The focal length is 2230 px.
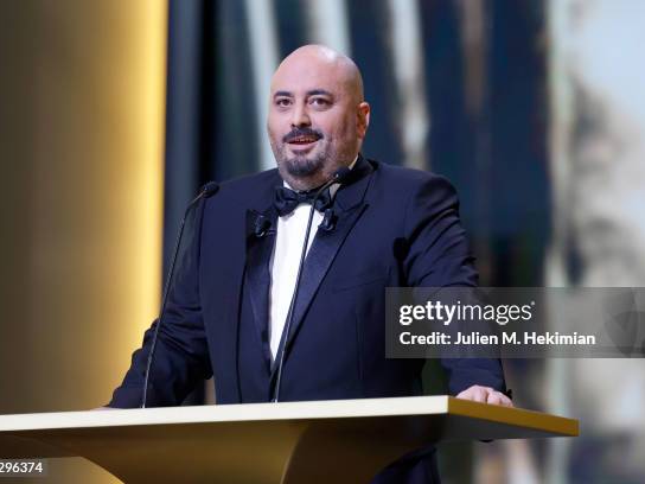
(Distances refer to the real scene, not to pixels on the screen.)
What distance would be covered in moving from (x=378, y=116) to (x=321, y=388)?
3.00 m

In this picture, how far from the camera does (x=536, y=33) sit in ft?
23.3

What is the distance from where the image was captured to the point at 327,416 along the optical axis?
2898 mm

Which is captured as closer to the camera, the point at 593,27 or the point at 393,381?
the point at 393,381

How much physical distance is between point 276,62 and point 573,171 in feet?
4.50

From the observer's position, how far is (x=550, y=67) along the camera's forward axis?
706cm

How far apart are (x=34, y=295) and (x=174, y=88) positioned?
1575 millimetres

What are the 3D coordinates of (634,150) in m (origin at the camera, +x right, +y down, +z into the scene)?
(0.95, -0.28, 6.77)

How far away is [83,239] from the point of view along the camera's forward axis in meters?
7.15

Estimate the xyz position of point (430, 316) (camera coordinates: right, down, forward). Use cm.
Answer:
(22, 15, 452)

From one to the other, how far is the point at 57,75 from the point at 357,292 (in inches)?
101

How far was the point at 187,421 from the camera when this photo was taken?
9.93ft

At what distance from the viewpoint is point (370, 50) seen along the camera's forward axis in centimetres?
751

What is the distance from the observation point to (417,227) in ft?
15.6

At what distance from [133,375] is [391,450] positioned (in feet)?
4.11

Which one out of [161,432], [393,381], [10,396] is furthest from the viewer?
[10,396]

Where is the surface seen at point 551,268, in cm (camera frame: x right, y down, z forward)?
(71, 8, 689)

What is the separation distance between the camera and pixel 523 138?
7059 millimetres

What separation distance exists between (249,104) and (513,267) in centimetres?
137

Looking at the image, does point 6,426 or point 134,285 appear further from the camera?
point 134,285

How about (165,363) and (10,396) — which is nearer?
(165,363)

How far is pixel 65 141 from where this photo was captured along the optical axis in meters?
6.96

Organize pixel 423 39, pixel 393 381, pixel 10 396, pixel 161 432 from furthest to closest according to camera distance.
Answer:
pixel 423 39 > pixel 10 396 > pixel 393 381 > pixel 161 432
